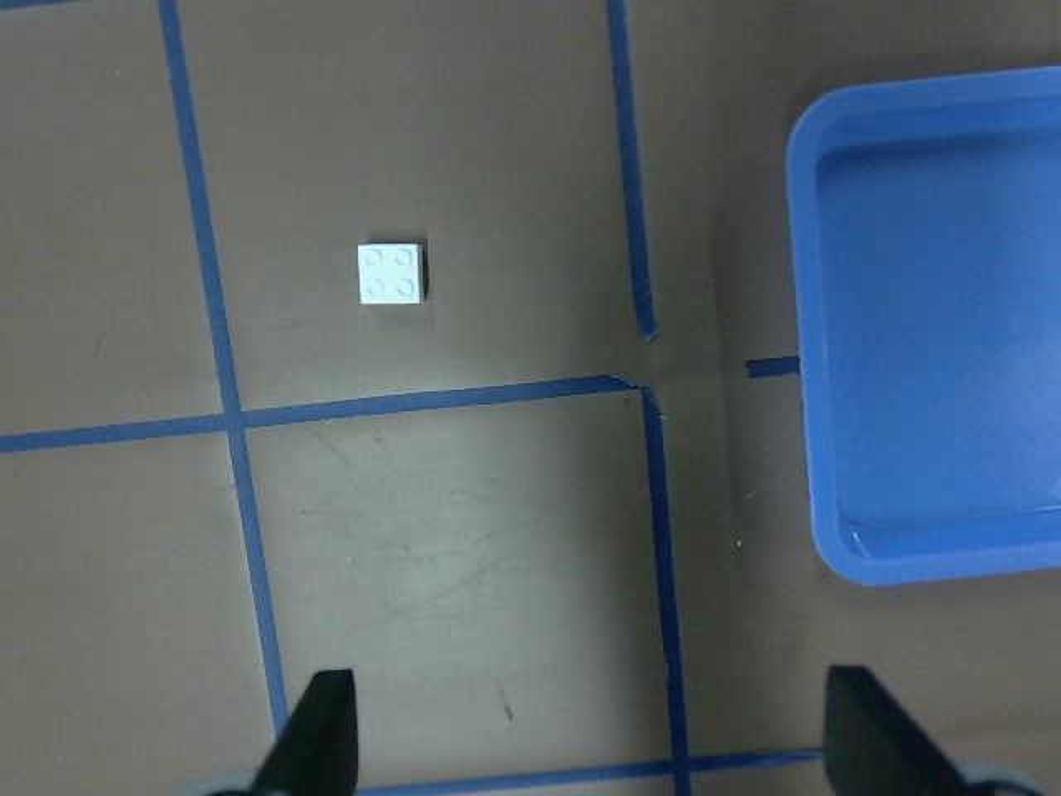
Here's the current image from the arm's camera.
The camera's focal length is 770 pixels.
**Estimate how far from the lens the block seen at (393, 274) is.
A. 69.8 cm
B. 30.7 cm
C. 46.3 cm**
C

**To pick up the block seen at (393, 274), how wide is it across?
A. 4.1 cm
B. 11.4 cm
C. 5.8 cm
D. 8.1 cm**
A

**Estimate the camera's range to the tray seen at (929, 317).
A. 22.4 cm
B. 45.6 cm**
B

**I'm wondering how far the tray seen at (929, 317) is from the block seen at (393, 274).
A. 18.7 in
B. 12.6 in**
B

